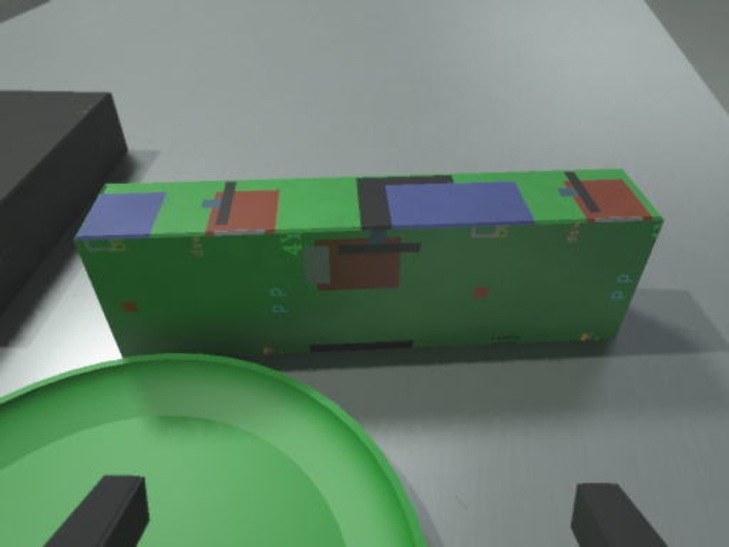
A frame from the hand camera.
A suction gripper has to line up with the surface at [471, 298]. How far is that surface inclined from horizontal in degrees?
90
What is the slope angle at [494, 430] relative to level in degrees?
0
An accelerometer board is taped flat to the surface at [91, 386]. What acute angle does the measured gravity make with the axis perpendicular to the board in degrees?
32
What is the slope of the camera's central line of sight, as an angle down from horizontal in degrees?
40
